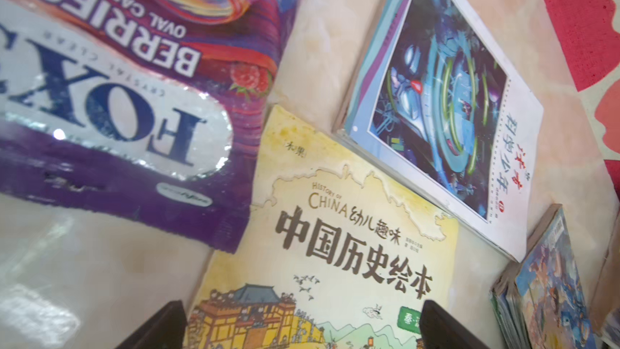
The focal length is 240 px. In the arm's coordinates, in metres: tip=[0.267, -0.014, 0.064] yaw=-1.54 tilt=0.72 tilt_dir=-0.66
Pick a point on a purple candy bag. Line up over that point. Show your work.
Purple candy bag: at (90, 91)
Where the gripper would land: (262, 274)
Error right in the image ~ -0.072 m
Error up in the image ~ 0.077 m
Image right, in the arm's axes = (cos(yaw), sin(yaw)) = (cos(-1.54), sin(-1.54)) = (0.031, -1.000)
Image up, in the arm's axes = (-sin(yaw), cos(yaw)) = (1.000, 0.031)
Move = error right * image right + error up * image up = -0.072 * (0.031, -1.000) + 0.077 * (1.000, 0.031) = (0.075, 0.074) m
New position = tip + move = (0.267, -0.014) + (0.075, 0.074) = (0.342, 0.060) m
Distance to move = sqrt(0.075**2 + 0.074**2) = 0.105 m
Lined up before moving (within 0.02 m)? 0.105 >= 0.02, so no
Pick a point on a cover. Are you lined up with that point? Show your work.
Cover: at (336, 258)
Where the gripper would land: (262, 274)
Error right in the image ~ 0.050 m
Error up in the image ~ 0.002 m
Image right, in the arm's axes = (cos(yaw), sin(yaw)) = (cos(-1.54), sin(-1.54)) = (0.031, -1.000)
Image up, in the arm's axes = (-sin(yaw), cos(yaw)) = (1.000, 0.031)
Move = error right * image right + error up * image up = 0.050 * (0.031, -1.000) + 0.002 * (1.000, 0.031) = (0.004, -0.050) m
New position = tip + move = (0.267, -0.014) + (0.004, -0.050) = (0.271, -0.064) m
Distance to move = sqrt(0.004**2 + (-0.050)**2) = 0.050 m
Lined up (within 0.02 m)? 0.050 >= 0.02, so no
